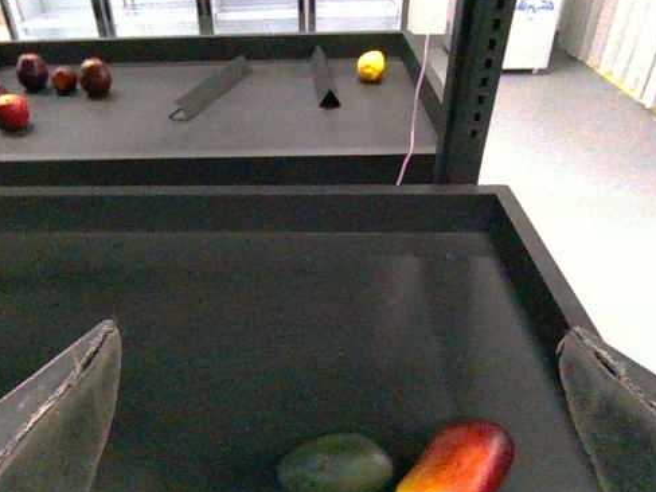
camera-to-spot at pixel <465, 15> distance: 693 mm.
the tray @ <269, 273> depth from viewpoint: 737 mm.
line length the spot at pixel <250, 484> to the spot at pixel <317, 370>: 150 mm.
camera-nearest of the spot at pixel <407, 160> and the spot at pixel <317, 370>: The spot at pixel <317, 370>.
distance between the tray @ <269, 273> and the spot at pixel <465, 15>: 428 mm.
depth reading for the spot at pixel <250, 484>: 483 mm.
